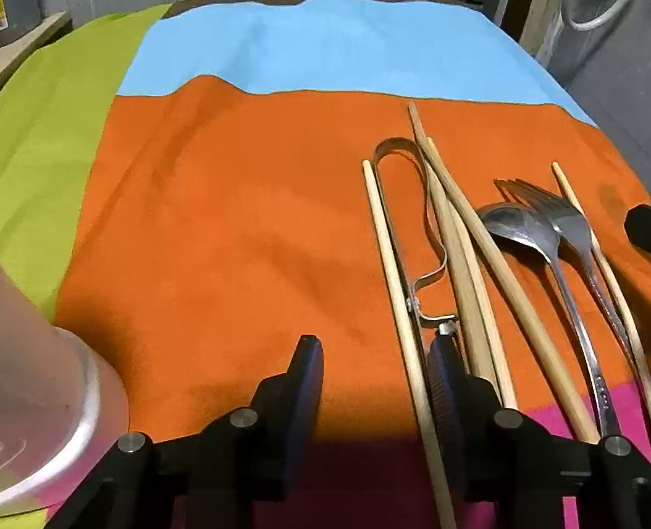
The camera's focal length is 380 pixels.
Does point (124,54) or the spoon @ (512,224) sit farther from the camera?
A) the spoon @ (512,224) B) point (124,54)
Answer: B)
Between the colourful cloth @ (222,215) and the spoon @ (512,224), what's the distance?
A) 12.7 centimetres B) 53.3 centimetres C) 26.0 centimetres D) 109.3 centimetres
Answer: A)
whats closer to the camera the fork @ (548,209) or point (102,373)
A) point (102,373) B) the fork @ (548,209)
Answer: A)
